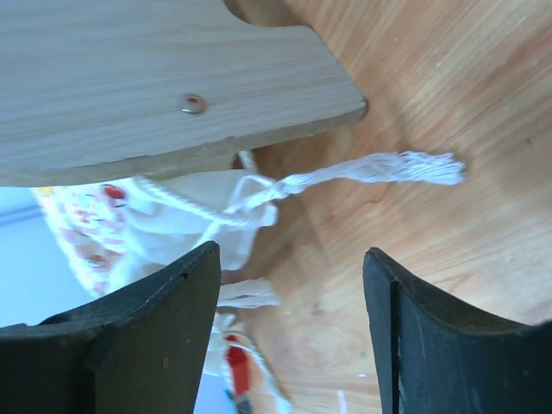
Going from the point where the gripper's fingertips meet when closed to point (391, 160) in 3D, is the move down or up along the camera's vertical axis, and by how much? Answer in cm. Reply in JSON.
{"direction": "up", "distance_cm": 4.1}

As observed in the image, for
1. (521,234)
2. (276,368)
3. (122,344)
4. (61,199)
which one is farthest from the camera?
(276,368)

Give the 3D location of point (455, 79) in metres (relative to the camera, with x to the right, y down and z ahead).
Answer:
(0.080, -0.057, 0.158)

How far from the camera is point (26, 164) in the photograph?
5.49 inches

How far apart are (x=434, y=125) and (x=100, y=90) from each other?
15.4 centimetres

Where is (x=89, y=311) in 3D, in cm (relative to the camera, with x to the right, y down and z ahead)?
(-4.1, 2.3, 8.6)

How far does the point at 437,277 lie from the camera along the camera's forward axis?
20.1cm

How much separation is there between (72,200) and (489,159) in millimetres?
271

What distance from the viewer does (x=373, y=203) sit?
23.3 centimetres

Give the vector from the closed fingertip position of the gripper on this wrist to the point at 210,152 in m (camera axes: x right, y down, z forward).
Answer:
(-0.036, -0.042, 0.023)

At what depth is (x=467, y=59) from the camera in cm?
15.1

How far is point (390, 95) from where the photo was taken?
19.5cm

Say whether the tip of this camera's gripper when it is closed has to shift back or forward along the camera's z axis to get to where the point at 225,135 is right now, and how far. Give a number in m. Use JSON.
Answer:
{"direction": "forward", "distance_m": 0.021}

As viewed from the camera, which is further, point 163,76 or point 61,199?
point 61,199

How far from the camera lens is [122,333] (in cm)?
7.3

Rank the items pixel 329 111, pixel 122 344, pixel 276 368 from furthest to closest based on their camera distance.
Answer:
pixel 276 368, pixel 329 111, pixel 122 344

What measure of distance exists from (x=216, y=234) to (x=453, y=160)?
13.9 cm

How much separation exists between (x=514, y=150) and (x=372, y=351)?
197 mm

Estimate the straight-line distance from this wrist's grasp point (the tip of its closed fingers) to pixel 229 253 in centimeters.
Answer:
12.3

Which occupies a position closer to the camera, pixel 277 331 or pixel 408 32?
pixel 408 32

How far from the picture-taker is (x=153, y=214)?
0.751 ft

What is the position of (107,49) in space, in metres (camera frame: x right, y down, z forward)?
(-0.079, -0.074, 0.180)

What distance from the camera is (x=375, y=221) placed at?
0.772ft

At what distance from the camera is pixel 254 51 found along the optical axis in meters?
0.208

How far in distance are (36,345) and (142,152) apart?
0.368ft

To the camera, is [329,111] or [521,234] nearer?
[521,234]
